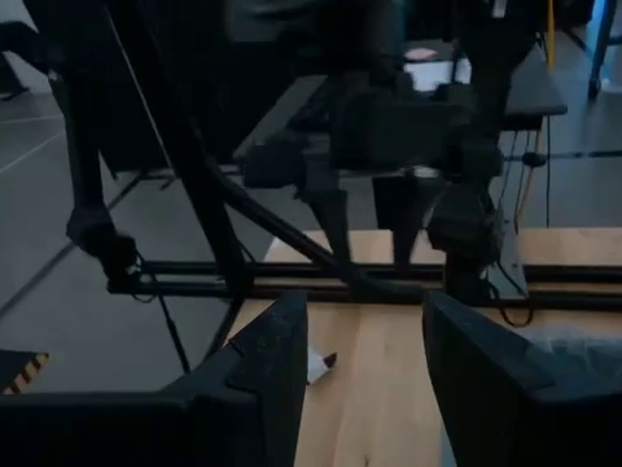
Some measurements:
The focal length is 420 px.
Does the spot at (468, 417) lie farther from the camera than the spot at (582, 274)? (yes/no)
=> no
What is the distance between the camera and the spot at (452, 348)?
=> 79 millimetres
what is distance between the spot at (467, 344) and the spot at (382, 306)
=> 619 millimetres
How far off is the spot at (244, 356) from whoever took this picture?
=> 68 millimetres
